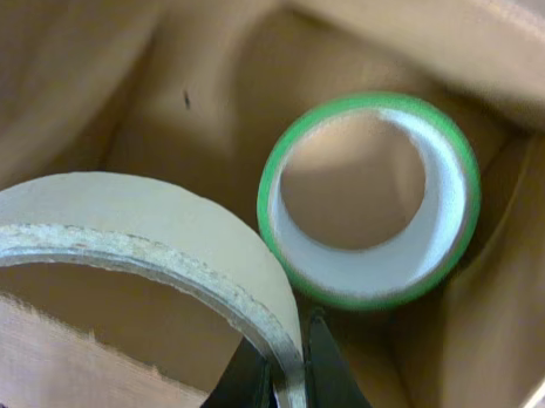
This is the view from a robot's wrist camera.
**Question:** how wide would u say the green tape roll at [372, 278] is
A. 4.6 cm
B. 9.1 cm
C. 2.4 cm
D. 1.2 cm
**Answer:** B

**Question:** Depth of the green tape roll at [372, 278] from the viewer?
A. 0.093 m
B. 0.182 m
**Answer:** B

